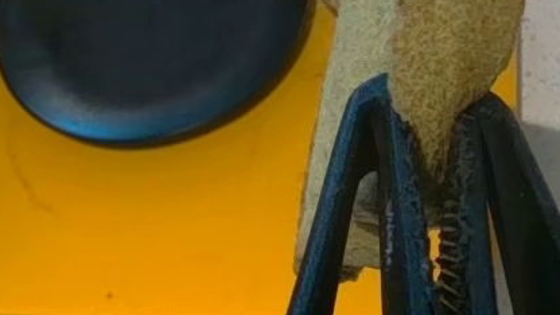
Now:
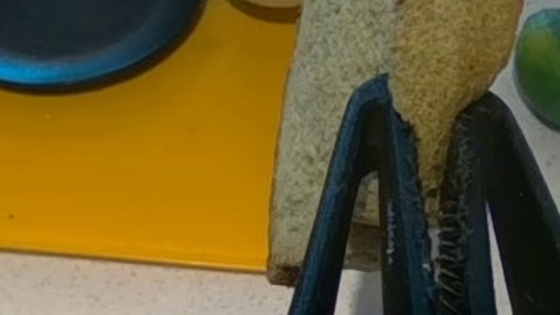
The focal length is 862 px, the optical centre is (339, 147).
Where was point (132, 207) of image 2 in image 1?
[239, 278]
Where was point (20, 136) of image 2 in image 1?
[115, 200]
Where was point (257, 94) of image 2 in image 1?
hidden
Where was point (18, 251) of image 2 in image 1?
out of view
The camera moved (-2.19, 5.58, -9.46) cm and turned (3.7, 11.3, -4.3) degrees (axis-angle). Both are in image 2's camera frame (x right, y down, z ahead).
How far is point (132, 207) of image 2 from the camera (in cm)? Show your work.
In image 1: (239, 278)
Lens distortion: small
Without the rotation = (239, 278) rotated by (-3.7, -11.3, 4.3) degrees = (46, 328)
Shift in y = 328 - 207 = 121 px
Pixels from centre = 328 - 147 = 181 px
Depth = (focal length * move down - pixels from centre * move ahead) / shift = (862 * 5.58 - 181 * (-9.46)) / 121 = (4809.96 - (-1712.26)) / 121 = 6522.22 / 121 = 53.9 cm
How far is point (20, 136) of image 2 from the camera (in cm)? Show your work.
In image 1: (115, 200)
Lens distortion: small
Without the rotation = (115, 200) rotated by (-3.7, -11.3, 4.3) degrees = (-87, 237)
Shift in x = -87 - 20 = -107 px
Pixels from centre = -87 - 339 = -426 px
Depth = (focal length * move right - pixels from centre * move ahead) / shift = (862 * (-2.19) - (-426) * (-9.46)) / (-107) = (-1887.78 - 4029.96) / (-107) = -5917.74 / (-107) = 55.3 cm
